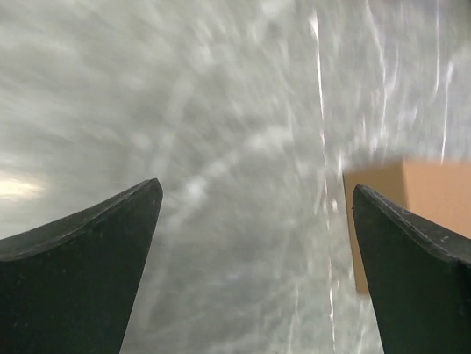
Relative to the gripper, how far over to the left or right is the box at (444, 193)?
Best guess: 0.144m right.
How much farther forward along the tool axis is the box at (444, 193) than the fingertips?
The box at (444, 193): 0.066m.
